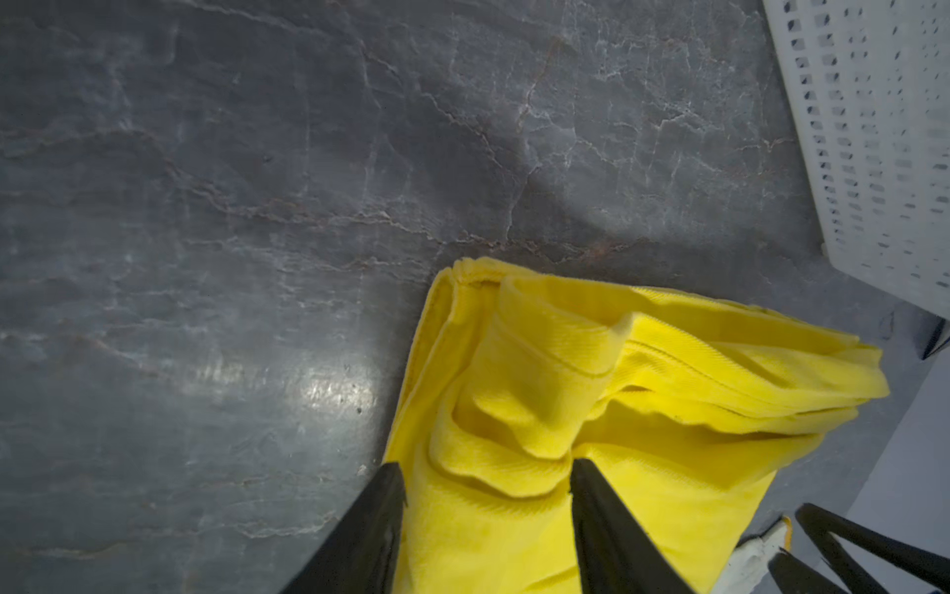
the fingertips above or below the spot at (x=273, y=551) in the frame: above
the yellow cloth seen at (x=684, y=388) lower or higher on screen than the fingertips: higher
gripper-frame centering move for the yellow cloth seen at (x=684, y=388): 4.3in to the right, 1.3in down
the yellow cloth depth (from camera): 6.9in
